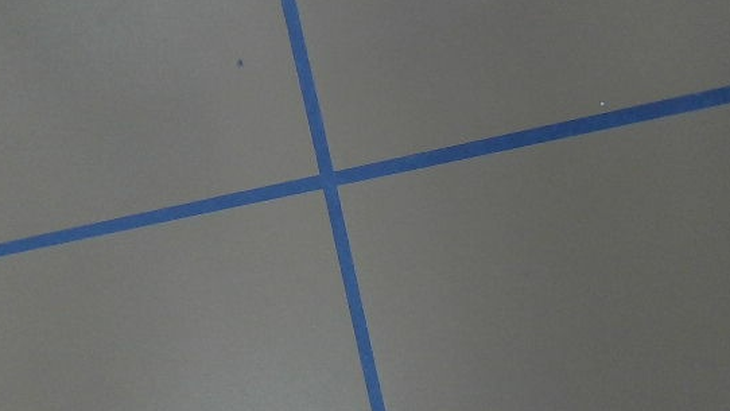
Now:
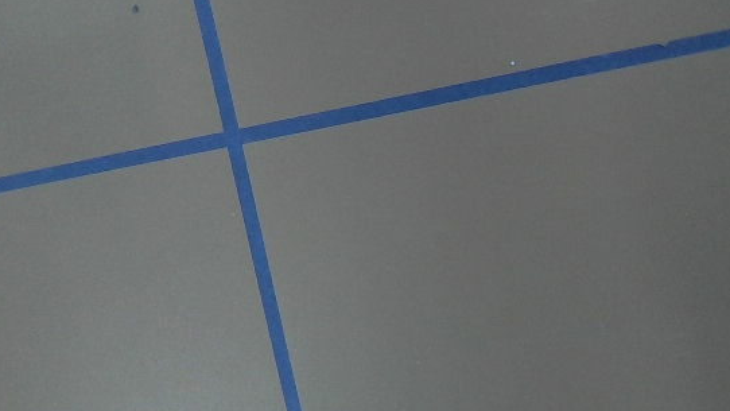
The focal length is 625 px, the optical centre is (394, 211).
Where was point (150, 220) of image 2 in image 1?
[252, 257]
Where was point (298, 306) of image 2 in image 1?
[389, 340]
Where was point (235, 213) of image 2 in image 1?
[330, 251]
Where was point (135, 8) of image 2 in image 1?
[239, 63]
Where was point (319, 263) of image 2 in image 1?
[410, 299]
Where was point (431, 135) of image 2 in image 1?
[519, 175]
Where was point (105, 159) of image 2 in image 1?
[212, 201]
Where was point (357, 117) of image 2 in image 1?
[446, 159]
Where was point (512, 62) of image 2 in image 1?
[601, 103]
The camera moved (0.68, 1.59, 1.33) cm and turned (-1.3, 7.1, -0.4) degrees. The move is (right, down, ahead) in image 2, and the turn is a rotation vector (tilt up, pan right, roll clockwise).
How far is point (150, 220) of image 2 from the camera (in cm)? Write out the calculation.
Same point in image 1: (252, 257)
Lens distortion: small
With the camera's turn undone = (252, 257) rotated by (1.3, -7.1, 0.4) degrees = (168, 243)
Disparity in y = 243 - 220 = 23 px
Pixels from centre = 243 - 211 = 32 px
Depth = (focal length * move down - pixels from centre * move ahead) / disparity = (625 * 1.59 - 32 * 1.33) / 23 = (993.75 - 42.56) / 23 = 951.19 / 23 = 41.4 cm
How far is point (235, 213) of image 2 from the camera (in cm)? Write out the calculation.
Same point in image 1: (330, 251)
Lens distortion: small
With the camera's turn undone = (330, 251) rotated by (1.3, -7.1, 0.4) degrees = (250, 237)
Disparity in y = 237 - 213 = 24 px
Pixels from centre = 237 - 211 = 26 px
Depth = (focal length * move down - pixels from centre * move ahead) / disparity = (625 * 1.59 - 26 * 1.33) / 24 = (993.75 - 34.58) / 24 = 959.17 / 24 = 40.0 cm
